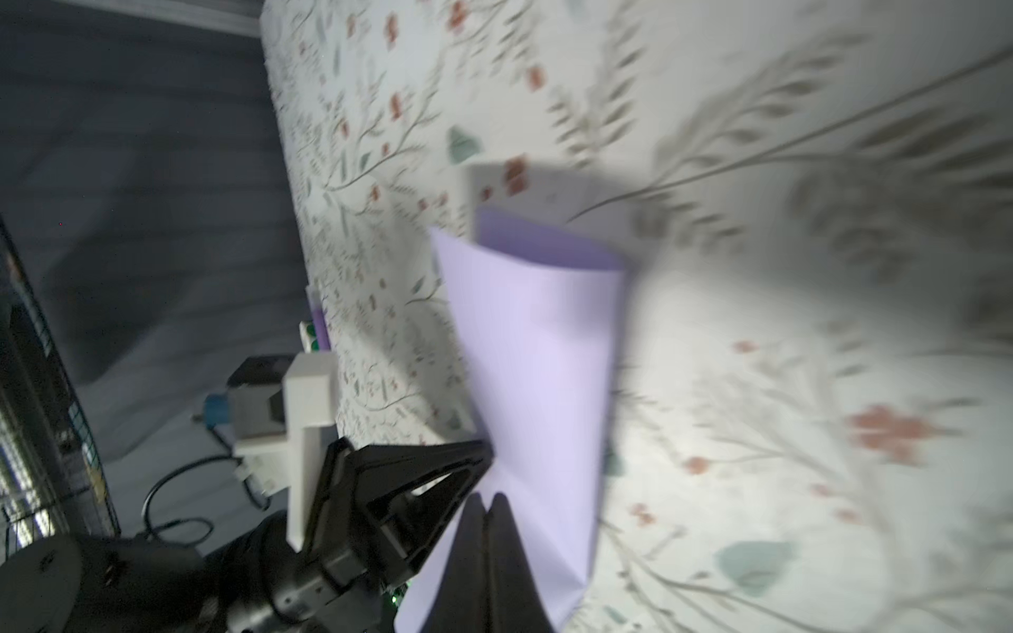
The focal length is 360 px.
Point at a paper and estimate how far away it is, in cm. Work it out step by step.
Pixel: (529, 394)
Endpoints: (521, 219), (586, 585)
Span in pixels = √((586 − 521)² + (585 − 219)²) = 372 px
Real span ≈ 17.1 cm
Depth = focal length × real span / span in pixels = 360 × 17.1 / 372 = 16.5 cm
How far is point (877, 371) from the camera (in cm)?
8.2
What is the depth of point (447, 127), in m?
0.194
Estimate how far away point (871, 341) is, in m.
0.082
